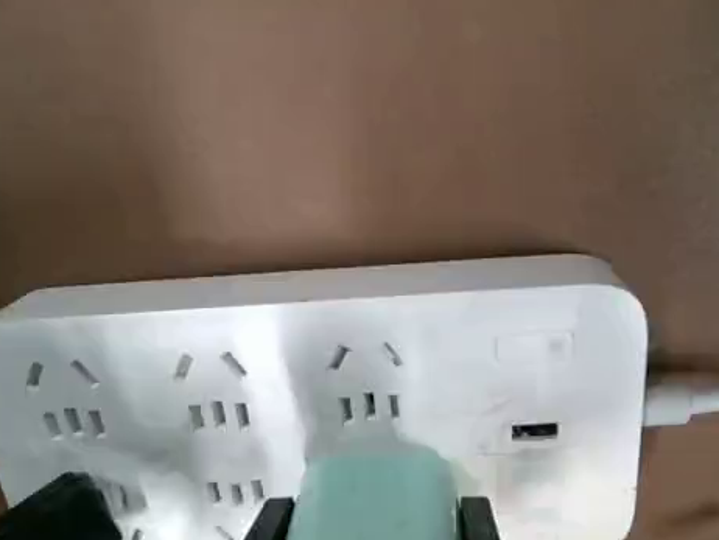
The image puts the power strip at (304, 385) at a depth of 15.9 centimeters.
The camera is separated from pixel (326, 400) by 15.9 centimeters.
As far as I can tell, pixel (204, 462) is 16.9 centimeters from the camera.
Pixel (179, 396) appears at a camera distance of 16.3 centimeters.
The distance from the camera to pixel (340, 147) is 16.7 centimeters.
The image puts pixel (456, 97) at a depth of 16.1 centimeters.
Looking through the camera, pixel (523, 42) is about 15.5 centimeters away.
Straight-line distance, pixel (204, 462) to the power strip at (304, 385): 3.8 centimeters.
